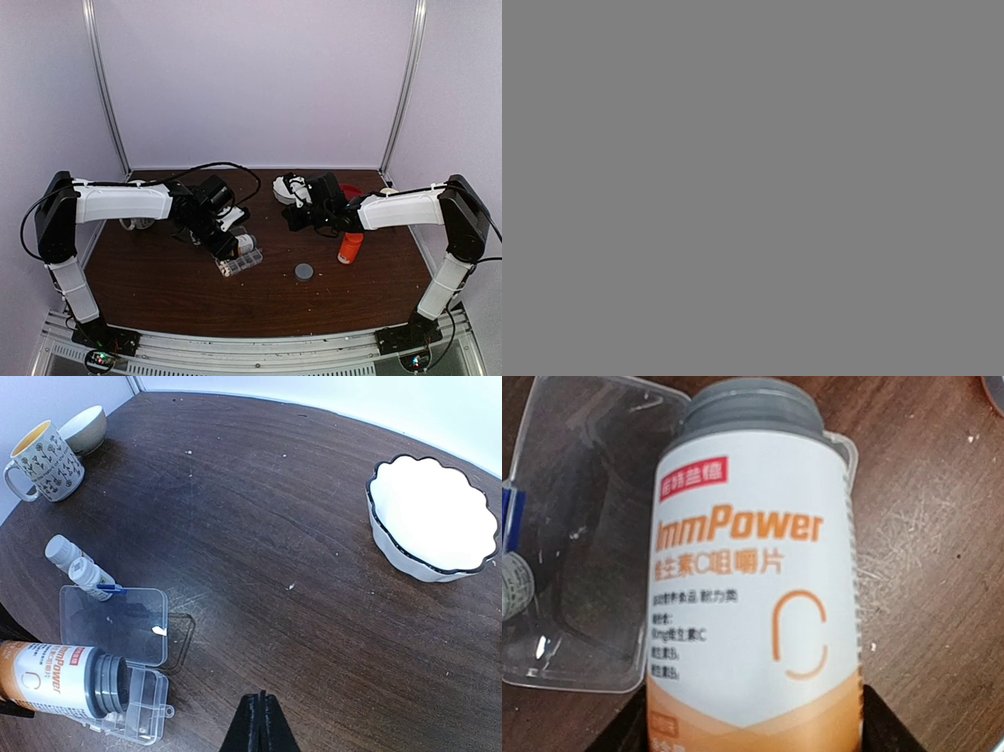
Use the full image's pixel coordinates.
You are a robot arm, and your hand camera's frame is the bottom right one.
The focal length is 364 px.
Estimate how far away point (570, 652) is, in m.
0.152
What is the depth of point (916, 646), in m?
0.172
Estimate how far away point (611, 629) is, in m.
0.154
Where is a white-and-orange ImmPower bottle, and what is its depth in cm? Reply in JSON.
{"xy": [752, 593], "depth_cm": 6.4}
